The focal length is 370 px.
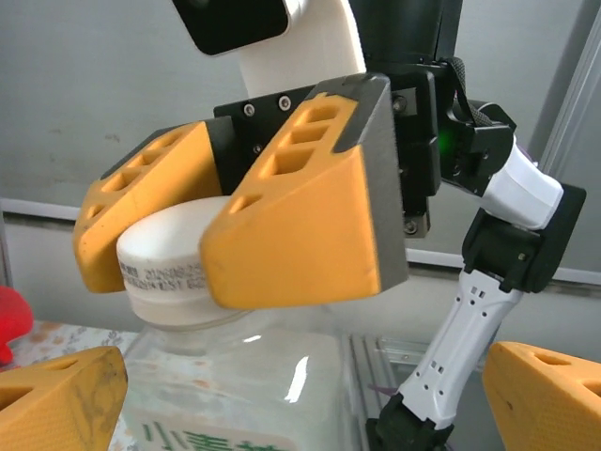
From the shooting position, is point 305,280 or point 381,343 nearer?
point 305,280

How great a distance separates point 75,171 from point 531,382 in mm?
830

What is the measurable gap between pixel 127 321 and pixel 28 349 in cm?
23.3

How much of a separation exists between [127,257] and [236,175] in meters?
0.071

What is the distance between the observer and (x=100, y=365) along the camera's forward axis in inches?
3.31

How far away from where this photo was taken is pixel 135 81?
2.203 feet

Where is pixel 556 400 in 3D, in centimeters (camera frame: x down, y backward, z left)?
(3.3, -6.8, -4.9)

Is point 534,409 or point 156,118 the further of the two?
point 156,118

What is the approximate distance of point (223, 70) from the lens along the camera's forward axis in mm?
669

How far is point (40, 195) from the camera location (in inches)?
29.54

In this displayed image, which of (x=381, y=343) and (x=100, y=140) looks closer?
(x=100, y=140)

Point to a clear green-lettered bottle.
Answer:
(245,377)

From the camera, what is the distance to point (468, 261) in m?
0.445

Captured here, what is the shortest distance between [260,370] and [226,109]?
9.8 cm

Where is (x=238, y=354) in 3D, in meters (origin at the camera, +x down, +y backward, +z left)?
(0.032, -0.091, 0.014)

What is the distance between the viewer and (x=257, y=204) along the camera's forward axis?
0.072 m

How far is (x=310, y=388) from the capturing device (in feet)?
0.322

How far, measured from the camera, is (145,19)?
0.635m
